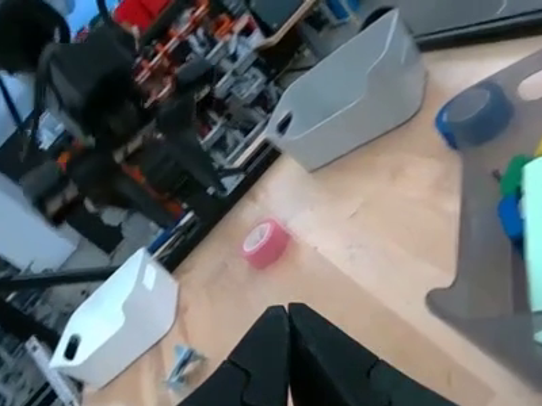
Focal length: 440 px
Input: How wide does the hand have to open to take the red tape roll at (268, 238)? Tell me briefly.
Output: To fit around the red tape roll at (268, 238), the fingers should spread 5.9cm.
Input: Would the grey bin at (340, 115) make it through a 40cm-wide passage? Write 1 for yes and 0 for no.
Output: 1
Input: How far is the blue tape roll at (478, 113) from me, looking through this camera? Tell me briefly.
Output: The blue tape roll at (478, 113) is at a depth of 29.7cm.
